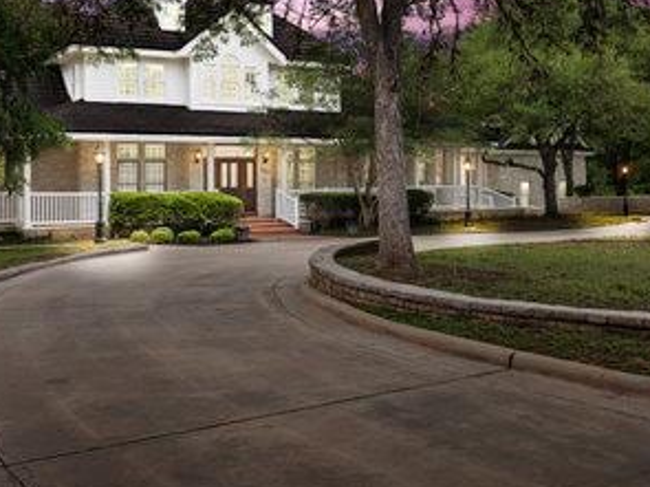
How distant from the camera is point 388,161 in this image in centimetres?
1257

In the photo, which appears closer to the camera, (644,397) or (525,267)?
(644,397)

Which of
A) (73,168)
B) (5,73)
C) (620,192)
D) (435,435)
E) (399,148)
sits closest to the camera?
(435,435)

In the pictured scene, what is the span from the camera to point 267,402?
21.6ft

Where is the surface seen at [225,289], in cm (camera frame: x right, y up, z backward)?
(-162, -75, -1330)

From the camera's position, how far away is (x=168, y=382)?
24.0 ft

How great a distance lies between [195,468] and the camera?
509 cm

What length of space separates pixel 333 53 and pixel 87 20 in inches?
428

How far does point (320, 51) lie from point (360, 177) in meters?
8.11

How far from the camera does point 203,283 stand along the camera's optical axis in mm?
14193

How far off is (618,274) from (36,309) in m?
9.27

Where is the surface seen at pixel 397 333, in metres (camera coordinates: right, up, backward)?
(0.83, -1.01, -9.09)

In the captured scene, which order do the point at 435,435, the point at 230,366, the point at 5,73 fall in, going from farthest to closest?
the point at 5,73
the point at 230,366
the point at 435,435

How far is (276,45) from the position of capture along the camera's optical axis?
29.9m

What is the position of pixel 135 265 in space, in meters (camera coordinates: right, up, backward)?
(-4.07, -0.45, -17.46)

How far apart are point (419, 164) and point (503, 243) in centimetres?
1589

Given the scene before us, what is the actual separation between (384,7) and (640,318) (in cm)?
723

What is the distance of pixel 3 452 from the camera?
5.49 m

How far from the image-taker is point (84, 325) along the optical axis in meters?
10.3

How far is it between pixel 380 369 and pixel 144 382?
2178 mm

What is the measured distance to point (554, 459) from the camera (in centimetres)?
513

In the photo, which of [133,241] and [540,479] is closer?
[540,479]

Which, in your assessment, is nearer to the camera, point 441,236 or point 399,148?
point 399,148
